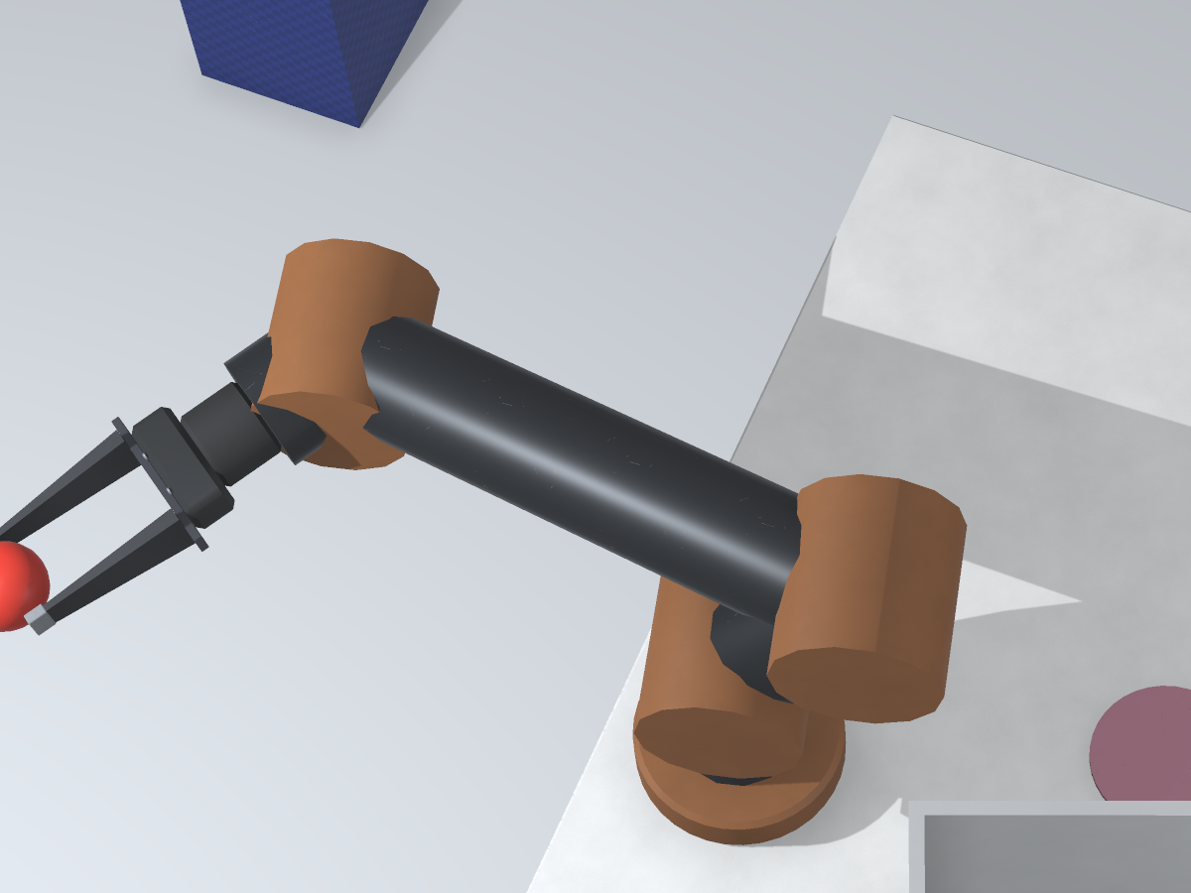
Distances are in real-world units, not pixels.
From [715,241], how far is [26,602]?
120.6cm

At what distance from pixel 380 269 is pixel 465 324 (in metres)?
1.018

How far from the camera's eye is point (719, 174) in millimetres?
3702

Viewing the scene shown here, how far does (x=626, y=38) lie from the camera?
3.782 metres

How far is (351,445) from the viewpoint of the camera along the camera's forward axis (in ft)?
8.663

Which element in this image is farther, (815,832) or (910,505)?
(815,832)

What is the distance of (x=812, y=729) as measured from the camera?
263.5 cm

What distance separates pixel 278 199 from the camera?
12.222 ft

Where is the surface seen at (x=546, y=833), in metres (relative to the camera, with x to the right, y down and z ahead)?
(-0.042, 0.335, 3.403)

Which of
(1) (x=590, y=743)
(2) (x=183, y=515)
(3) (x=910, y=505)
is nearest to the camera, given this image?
(3) (x=910, y=505)

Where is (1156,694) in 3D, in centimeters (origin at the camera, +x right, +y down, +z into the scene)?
(37.9, 16.7, 266.2)

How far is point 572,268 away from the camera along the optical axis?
144.33 inches

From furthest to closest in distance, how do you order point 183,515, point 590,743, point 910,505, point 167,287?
point 167,287, point 590,743, point 183,515, point 910,505

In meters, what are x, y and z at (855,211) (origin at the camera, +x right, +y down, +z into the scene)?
(0.188, -0.170, 2.862)

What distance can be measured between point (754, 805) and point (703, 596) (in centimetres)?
17.8

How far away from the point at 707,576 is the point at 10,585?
0.478 meters

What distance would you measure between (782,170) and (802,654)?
138.0 centimetres

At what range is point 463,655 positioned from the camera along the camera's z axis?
3.488 m

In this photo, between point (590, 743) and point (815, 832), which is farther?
point (590, 743)

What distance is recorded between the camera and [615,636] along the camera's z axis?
348.6cm

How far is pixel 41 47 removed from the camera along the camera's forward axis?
150.69 inches

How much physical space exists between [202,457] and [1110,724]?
2.083 ft
